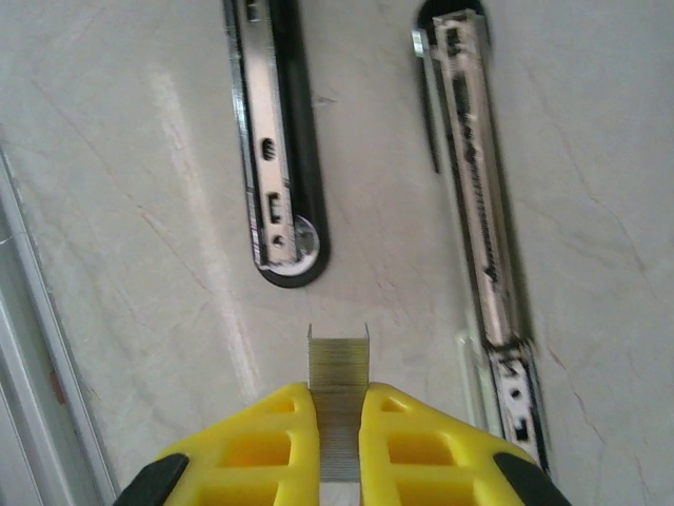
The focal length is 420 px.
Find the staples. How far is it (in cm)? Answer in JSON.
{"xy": [337, 364], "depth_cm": 8.6}
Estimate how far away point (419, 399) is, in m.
0.199
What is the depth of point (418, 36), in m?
0.156
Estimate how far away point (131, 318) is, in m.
0.213
